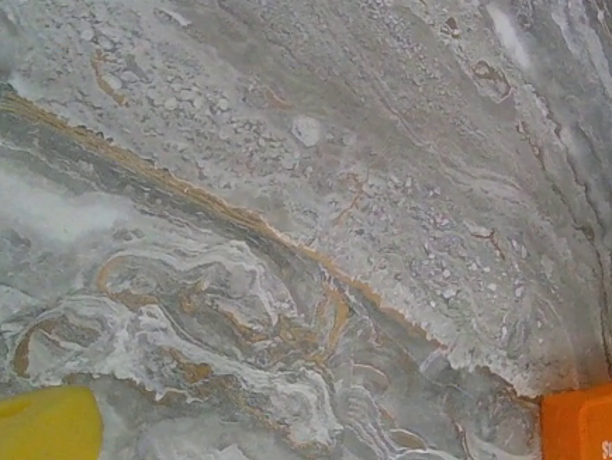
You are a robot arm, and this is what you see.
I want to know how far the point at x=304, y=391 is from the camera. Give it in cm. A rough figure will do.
It's about 18 cm away.
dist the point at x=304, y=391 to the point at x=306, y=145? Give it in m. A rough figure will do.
Looks like 0.08 m.
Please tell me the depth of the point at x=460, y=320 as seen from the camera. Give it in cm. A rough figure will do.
Looks like 21 cm.
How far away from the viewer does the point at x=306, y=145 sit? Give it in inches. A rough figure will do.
The camera is 7 in from the point at x=306, y=145.
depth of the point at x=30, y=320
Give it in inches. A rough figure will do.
The point at x=30, y=320 sits about 6 in away.
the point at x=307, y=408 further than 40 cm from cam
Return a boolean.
false
